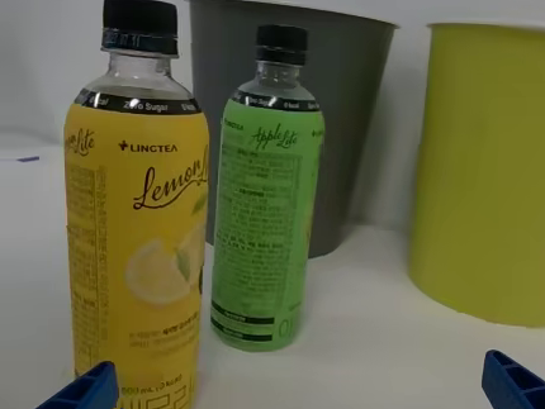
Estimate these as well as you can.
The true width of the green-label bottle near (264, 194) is 0.062 meters.
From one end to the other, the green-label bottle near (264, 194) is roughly 0.206 meters.
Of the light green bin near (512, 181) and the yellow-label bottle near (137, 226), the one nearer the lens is the yellow-label bottle.
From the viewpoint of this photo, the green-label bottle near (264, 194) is 0.295 meters away.
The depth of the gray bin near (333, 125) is 0.442 meters.
